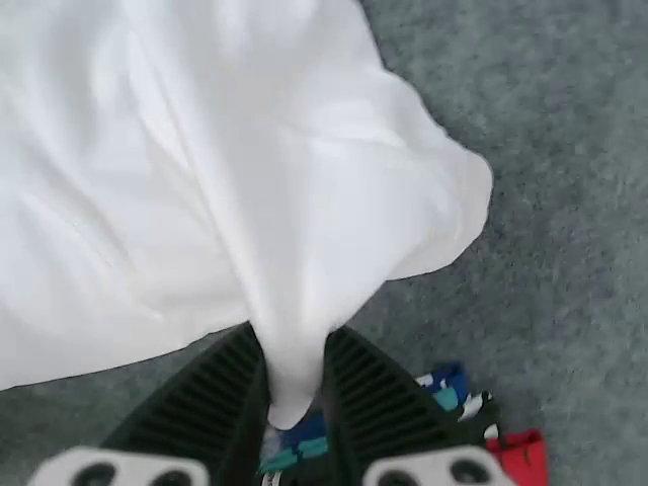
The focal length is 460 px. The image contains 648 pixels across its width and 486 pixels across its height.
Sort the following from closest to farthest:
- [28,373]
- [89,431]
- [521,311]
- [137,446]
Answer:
[137,446] → [28,373] → [89,431] → [521,311]

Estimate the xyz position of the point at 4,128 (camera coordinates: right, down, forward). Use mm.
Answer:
(-132, -46, 182)

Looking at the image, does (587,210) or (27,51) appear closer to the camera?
(27,51)

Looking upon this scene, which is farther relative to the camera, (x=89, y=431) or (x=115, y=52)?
(x=89, y=431)

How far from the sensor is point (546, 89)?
243 millimetres

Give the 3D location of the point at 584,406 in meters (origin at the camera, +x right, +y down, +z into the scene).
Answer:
(0.178, 0.116, 0.326)

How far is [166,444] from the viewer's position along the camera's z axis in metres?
0.081

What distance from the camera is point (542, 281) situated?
0.926 ft

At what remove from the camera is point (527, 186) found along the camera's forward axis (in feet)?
0.847

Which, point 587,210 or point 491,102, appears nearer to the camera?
point 491,102

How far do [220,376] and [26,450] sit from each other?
8.81 inches

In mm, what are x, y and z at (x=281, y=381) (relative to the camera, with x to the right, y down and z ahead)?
(-14, 38, 125)

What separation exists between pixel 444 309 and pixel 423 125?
0.390 feet

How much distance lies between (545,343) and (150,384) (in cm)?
24.4

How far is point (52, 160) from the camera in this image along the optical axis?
18.6cm

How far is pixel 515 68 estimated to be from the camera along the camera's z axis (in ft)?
0.774

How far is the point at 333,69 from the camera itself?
19.1cm

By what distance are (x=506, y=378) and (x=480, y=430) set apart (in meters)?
0.053

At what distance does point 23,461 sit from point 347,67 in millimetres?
270

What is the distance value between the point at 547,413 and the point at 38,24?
1.186ft

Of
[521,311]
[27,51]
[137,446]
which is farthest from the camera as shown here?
[521,311]

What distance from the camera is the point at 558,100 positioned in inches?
9.70

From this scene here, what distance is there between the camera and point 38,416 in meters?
0.245
